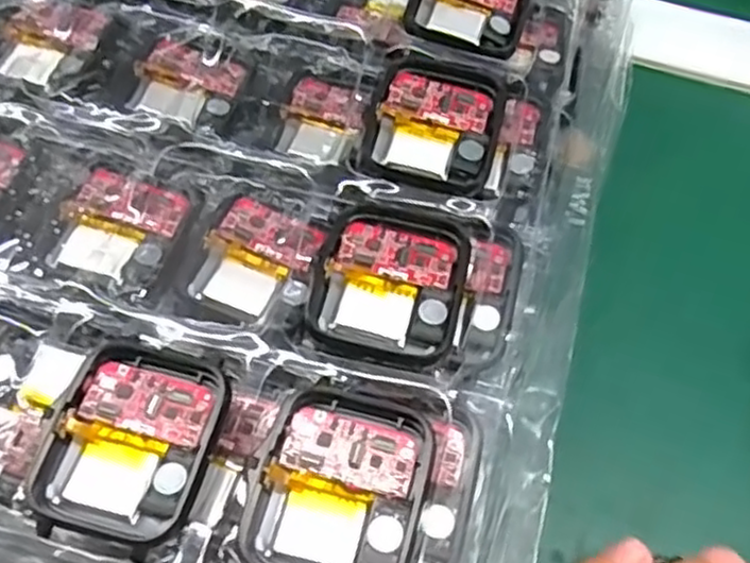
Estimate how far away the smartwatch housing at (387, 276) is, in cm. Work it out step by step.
Edge pixels: (402, 208), (372, 361)
True size ≈ 4.1 cm
Size in pixels = √((402 − 372)² + (361 − 208)²) = 156 px
Focal length ≈ 750 px
Depth = focal length × true size ÷ size in pixels = 750 × 4.1 ÷ 156 = 19.7 cm
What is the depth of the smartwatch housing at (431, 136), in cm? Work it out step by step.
Edge pixels: (364, 112), (496, 141)
True size ≈ 4.0 cm
Size in pixels = √((496 − 364)² + (141 − 112)²) = 135 px
Depth = focal length × true size ÷ size in pixels = 750 × 4.0 ÷ 135 = 22.2 cm
